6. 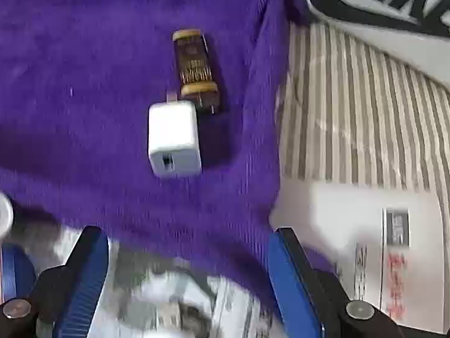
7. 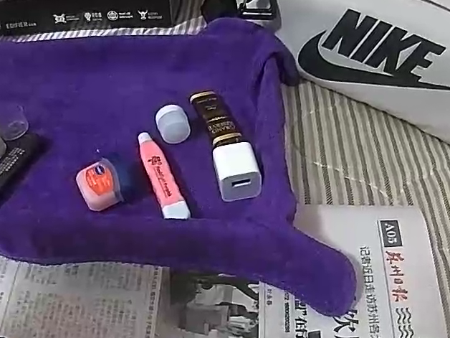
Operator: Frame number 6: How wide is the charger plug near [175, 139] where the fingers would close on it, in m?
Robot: approx. 0.026 m
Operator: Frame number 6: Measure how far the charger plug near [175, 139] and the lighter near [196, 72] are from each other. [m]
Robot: approx. 0.067 m
